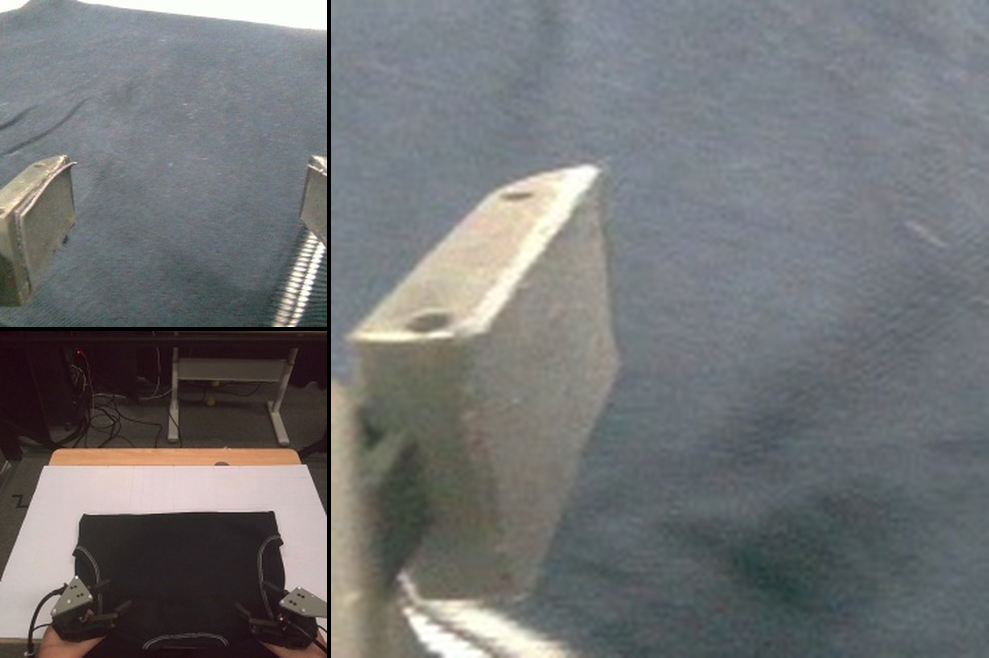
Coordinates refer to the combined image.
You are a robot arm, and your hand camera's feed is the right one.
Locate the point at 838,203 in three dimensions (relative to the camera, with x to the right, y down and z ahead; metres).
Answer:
(0.038, -0.027, 0.187)

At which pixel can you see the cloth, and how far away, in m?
[855, 166], 0.194 m

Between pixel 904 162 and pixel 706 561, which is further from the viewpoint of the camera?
pixel 904 162

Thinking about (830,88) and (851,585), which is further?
(830,88)

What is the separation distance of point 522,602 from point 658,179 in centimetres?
9.3

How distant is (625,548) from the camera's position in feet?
0.462

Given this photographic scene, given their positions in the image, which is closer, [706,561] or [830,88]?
[706,561]

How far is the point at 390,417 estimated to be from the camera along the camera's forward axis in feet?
0.259

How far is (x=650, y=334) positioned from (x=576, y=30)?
0.092 meters

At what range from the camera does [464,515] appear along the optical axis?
81 mm

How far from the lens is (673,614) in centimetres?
13.2

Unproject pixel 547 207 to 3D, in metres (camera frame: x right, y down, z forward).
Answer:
(-0.012, -0.013, 0.099)

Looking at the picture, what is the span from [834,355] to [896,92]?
0.267 ft

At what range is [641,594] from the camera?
0.443 feet

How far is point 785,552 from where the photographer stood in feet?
0.458

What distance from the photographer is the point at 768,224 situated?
0.603ft

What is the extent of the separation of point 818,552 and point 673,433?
1.26 inches

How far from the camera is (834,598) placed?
0.134m
